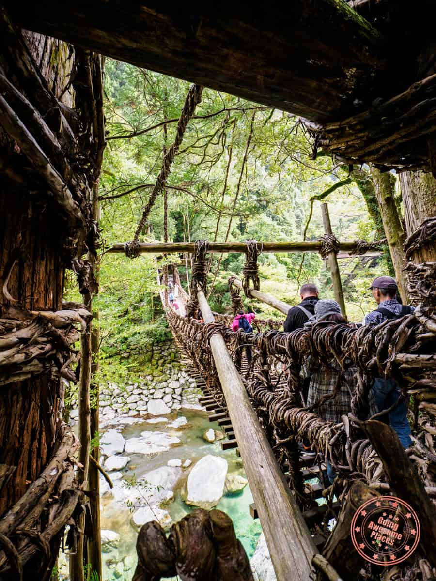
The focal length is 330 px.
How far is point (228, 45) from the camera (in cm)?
122.8
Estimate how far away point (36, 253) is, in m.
1.412
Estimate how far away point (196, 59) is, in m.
1.259
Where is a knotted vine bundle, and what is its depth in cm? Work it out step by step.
Location: (198, 275)
Edges: (192, 316), (203, 240)
Span in the image = √((203 − 192)² + (316 − 240)²) = 77 px
Real span ≈ 82.7 cm
Distance from the camera = focal length × real span / span in the image = 330 × 82.7 / 77 = 354.4 cm
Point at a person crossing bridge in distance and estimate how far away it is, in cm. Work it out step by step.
Location: (329, 377)
Edges: (327, 298), (331, 481)
Span in the image = √((331 − 327)² + (481 − 298)²) = 183 px
Real span ≈ 140.2 cm
Distance from the camera = focal length × real span / span in the image = 330 × 140.2 / 183 = 252.8 cm
